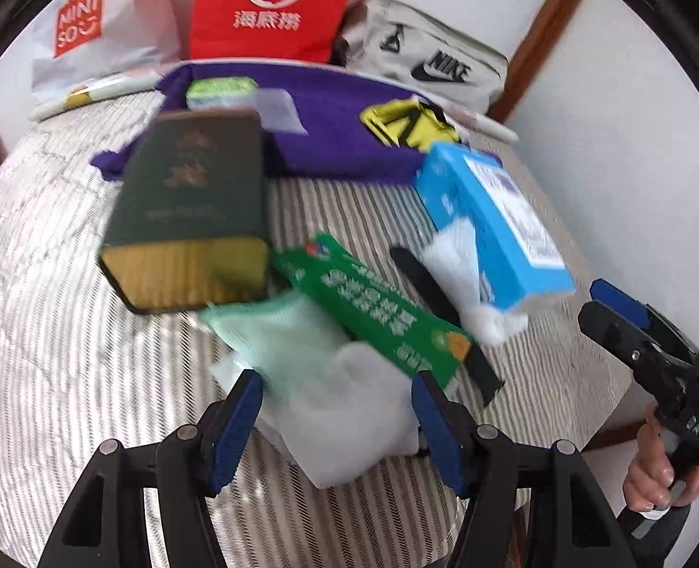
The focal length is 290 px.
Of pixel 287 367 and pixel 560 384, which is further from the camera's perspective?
pixel 560 384

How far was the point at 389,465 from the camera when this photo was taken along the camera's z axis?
0.133 metres

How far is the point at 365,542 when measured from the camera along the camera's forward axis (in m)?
0.105

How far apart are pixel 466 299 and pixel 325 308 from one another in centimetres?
9.6

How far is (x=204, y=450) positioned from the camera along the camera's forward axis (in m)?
0.061

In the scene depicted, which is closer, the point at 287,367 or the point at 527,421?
the point at 287,367

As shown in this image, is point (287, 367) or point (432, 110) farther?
point (432, 110)

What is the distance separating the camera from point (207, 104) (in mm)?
228

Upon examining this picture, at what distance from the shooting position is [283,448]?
120 millimetres

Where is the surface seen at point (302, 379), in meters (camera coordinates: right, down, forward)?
(-0.020, 0.041, 0.118)

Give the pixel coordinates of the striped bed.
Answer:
(61, 351)

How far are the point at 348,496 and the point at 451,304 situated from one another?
0.471 feet

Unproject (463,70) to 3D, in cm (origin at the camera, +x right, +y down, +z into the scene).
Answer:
(21.2, -39.2, 38.8)

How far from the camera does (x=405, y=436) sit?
0.379 feet

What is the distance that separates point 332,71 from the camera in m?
0.317

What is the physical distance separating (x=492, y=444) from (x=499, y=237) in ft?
0.487

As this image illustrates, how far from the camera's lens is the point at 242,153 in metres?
0.131

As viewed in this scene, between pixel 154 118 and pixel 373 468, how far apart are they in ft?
0.824

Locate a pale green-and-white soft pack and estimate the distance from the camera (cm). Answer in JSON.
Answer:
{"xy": [323, 389], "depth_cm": 11.7}
